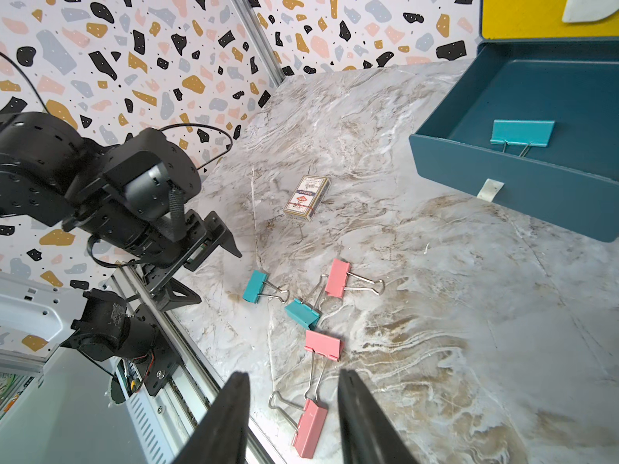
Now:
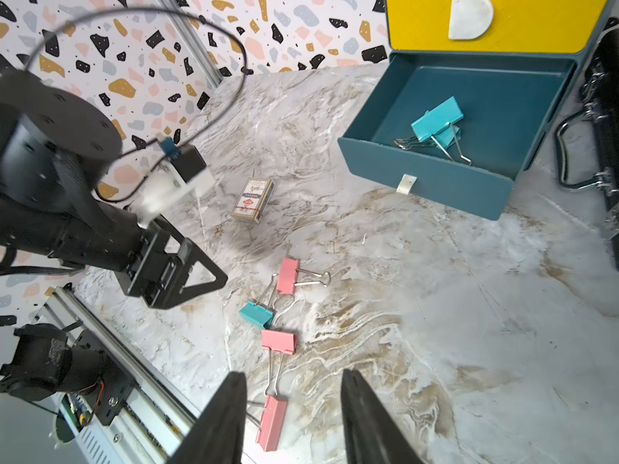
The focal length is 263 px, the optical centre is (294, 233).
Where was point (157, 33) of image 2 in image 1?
[228, 32]
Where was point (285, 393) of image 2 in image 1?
[326, 401]
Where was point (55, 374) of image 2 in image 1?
[117, 335]
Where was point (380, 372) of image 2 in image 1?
[437, 398]
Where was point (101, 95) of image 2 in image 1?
[175, 90]
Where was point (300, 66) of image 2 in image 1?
[366, 64]
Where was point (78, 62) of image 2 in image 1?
[159, 59]
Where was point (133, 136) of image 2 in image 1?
[198, 130]
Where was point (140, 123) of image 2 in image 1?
[206, 117]
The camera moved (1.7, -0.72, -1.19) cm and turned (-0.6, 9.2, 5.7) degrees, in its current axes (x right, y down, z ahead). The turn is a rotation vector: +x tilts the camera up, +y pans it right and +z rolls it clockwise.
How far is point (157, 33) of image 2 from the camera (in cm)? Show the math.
In image 1: (228, 32)
Lens distortion: small, but non-square pixels can throw off triangulation
Depth by eye: about 72.0 cm
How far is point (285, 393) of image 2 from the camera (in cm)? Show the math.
In image 1: (326, 401)
Lens distortion: small, but non-square pixels can throw off triangulation
Depth by eye: about 34.1 cm
